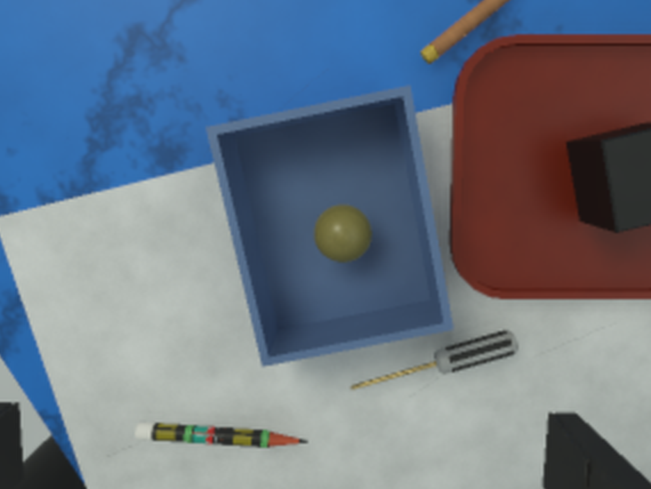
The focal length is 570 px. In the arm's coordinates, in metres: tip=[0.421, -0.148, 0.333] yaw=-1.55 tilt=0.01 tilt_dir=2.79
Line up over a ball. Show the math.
Ball: pixel (343, 234)
Spot straight below the gripper: (327, 233)
Error right in the picture ≈ 0.011 m
Error up in the picture ≈ 0.001 m
Picture right, in the arm's axes = (cos(yaw), sin(yaw)) = (cos(-1.55), sin(-1.55)) = (0.021, -1.000)
Picture up, in the arm's axes = (-sin(yaw), cos(yaw)) = (1.000, 0.021)
Move = error right * picture right + error up * picture up = 0.011 * (0.021, -1.000) + 0.001 * (1.000, 0.021) = (0.001, -0.011) m
New position = tip + move = (0.421, -0.148) + (0.001, -0.011) = (0.422, -0.159) m
Distance to move = sqrt(0.001^2 + (-0.011)^2) = 0.011 m
Lined up to begin with (within 0.02 m)? 0.011 < 0.02, so yes
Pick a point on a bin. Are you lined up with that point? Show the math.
Bin: pixel (288, 202)
Spot straight below the gripper: (327, 233)
Error right in the picture ≈ -0.032 m
Error up in the picture ≈ 0.019 m
Picture right, in the arm's axes = (cos(yaw), sin(yaw)) = (cos(-1.55), sin(-1.55)) = (0.021, -1.000)
Picture up, in the arm's axes = (-sin(yaw), cos(yaw)) = (1.000, 0.021)
Move = error right * picture right + error up * picture up = -0.032 * (0.021, -1.000) + 0.019 * (1.000, 0.021) = (0.018, 0.032) m
New position = tip + move = (0.421, -0.148) + (0.018, 0.032) = (0.439, -0.116) m
Distance to move = sqrt(0.018^2 + 0.032^2) = 0.037 m
Lined up (within 0.02 m)? 0.037 >= 0.02, so no
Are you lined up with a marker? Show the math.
Marker: pixel (471, 21)
Spot straight below the gripper: (327, 233)
Error right in the picture ≈ 0.099 m
Error up in the picture ≈ 0.153 m
Picture right, in the arm's axes = (cos(yaw), sin(yaw)) = (cos(-1.55), sin(-1.55)) = (0.021, -1.000)
Picture up, in the arm's axes = (-sin(yaw), cos(yaw)) = (1.000, 0.021)
Move = error right * picture right + error up * picture up = 0.099 * (0.021, -1.000) + 0.153 * (1.000, 0.021) = (0.155, -0.096) m
New position = tip + move = (0.421, -0.148) + (0.155, -0.096) = (0.576, -0.244) m
Distance to move = sqrt(0.155^2 + (-0.096)^2) = 0.182 m
Lined up (within 0.02 m)? 0.182 >= 0.02, so no
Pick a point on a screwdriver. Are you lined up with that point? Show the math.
Screwdriver: pixel (462, 355)
Spot straight below the gripper: (327, 233)
Error right in the picture ≈ 0.105 m
Error up in the picture ≈ -0.094 m
Picture right, in the arm's axes = (cos(yaw), sin(yaw)) = (cos(-1.55), sin(-1.55)) = (0.021, -1.000)
Picture up, in the arm's axes = (-sin(yaw), cos(yaw)) = (1.000, 0.021)
Move = error right * picture right + error up * picture up = 0.105 * (0.021, -1.000) + (-0.094) * (1.000, 0.021) = (-0.092, -0.107) m
New position = tip + move = (0.421, -0.148) + (-0.092, -0.107) = (0.329, -0.255) m
Distance to move = sqrt((-0.092)^2 + (-0.107)^2) = 0.141 m
Lined up (within 0.02 m)? 0.141 >= 0.02, so no
